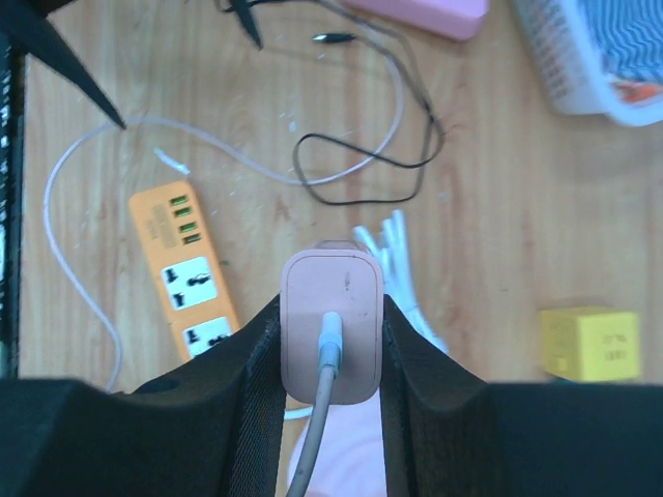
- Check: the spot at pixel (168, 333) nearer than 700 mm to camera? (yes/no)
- Yes.
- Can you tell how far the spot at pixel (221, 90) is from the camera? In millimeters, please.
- 386 mm.
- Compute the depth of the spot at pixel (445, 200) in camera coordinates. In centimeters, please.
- 42 cm.
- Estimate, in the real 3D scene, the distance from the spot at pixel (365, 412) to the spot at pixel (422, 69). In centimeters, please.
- 32 cm.
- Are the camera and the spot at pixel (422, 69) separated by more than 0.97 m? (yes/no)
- No.
